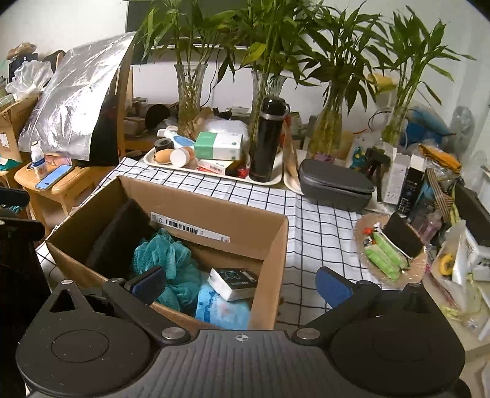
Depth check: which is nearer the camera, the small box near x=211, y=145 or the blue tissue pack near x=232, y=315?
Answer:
Pretty sure it's the blue tissue pack.
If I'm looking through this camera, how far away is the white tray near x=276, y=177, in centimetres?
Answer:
Approximately 67.2 centimetres.
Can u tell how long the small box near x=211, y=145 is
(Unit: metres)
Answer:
Around 0.134 metres, longest side.
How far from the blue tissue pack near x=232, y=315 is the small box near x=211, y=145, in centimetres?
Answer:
Just about 48.4 centimetres.
